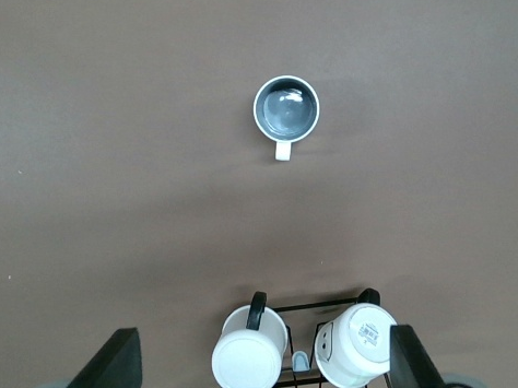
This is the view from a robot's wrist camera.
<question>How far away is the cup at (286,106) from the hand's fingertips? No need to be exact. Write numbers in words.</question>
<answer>Forty-five centimetres.</answer>
